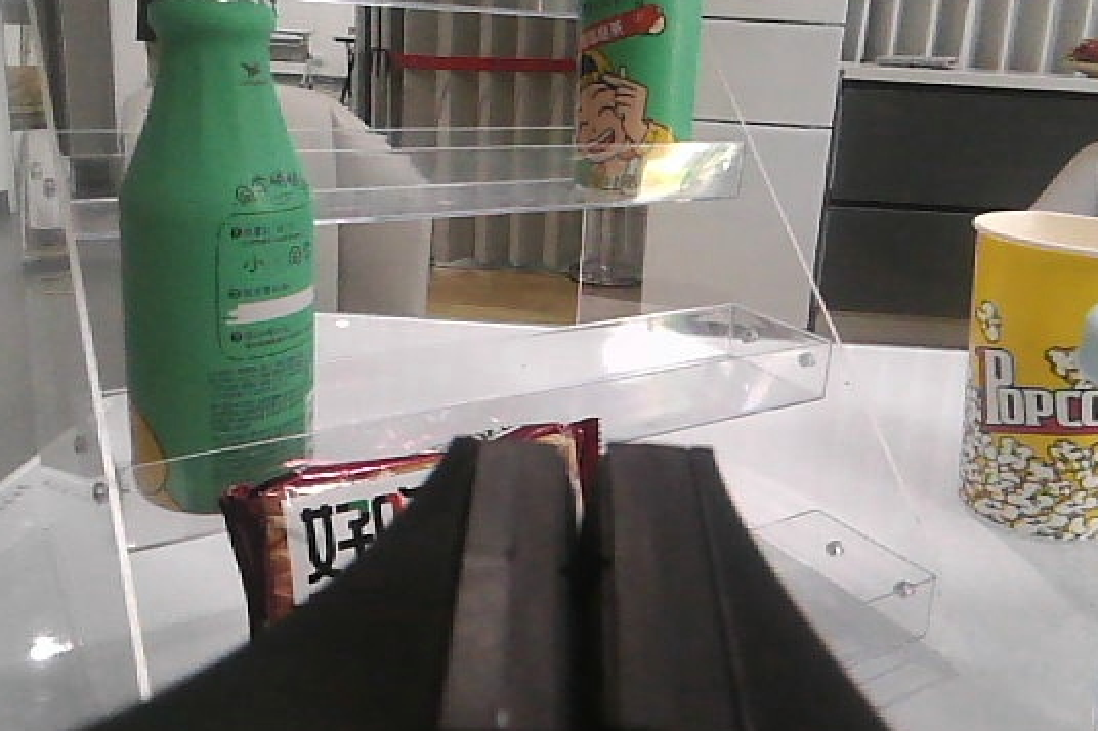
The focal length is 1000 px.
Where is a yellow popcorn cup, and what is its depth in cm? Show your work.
Location: (1043, 428)
Endpoints: (1051, 538), (1091, 217)
Size in the image = sqrt((1091 - 1051)^2 + (538 - 217)^2) = 323 px
Real size: about 19.9 cm
Depth = focal length * real size / size in the image = 1000 * 19.9 / 323 = 61.6 cm
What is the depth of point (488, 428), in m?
0.396
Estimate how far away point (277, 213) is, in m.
0.348
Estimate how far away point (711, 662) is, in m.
0.074
